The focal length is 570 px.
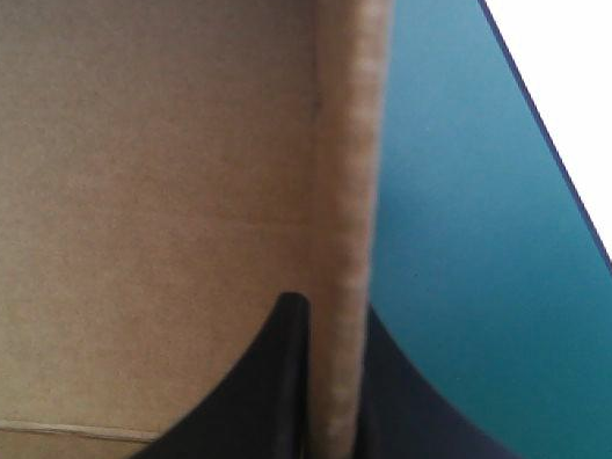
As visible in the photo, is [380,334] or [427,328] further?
[427,328]

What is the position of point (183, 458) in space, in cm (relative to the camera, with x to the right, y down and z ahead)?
(-1.4, 2.5, 6.7)

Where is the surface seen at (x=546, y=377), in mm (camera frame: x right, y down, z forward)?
(94, 58, 230)

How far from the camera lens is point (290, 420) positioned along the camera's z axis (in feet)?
0.255

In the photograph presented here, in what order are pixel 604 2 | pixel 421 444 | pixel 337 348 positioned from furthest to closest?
pixel 604 2, pixel 337 348, pixel 421 444

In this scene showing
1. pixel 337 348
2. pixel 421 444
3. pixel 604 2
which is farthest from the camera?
pixel 604 2

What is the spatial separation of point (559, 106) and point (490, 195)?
1.62 inches

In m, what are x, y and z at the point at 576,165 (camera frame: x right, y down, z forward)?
(0.102, -0.024, 0.214)

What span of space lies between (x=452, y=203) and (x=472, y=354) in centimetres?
6.0

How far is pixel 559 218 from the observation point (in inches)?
8.56

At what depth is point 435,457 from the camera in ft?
0.222

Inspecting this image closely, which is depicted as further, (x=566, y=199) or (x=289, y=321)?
(x=566, y=199)

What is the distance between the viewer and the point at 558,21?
0.203 m

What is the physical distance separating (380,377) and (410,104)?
0.139 m

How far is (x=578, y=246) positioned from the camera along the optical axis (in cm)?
22.0

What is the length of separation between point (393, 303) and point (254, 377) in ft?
0.461

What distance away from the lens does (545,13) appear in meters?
0.202

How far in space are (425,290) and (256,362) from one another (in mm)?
140

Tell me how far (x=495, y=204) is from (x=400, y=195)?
0.119 ft

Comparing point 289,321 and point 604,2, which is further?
point 604,2

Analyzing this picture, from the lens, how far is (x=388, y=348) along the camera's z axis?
0.318ft

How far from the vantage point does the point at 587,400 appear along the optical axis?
0.763ft

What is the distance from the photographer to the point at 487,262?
220 mm
